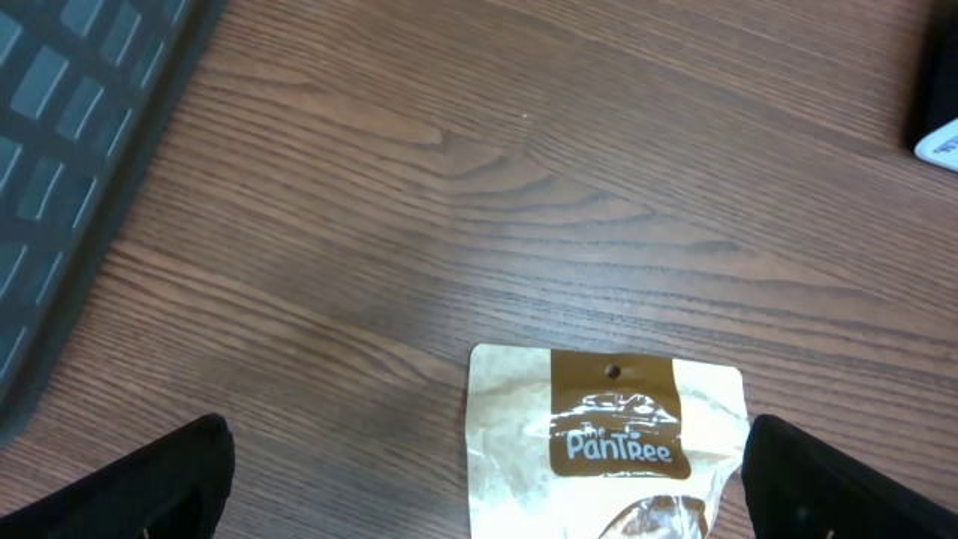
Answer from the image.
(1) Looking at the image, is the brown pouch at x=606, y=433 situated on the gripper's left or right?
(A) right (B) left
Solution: A
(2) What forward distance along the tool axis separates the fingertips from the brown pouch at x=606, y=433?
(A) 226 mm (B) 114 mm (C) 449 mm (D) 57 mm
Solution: B
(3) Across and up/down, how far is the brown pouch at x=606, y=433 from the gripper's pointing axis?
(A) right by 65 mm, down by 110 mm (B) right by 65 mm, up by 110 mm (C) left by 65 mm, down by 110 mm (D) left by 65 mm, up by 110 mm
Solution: A
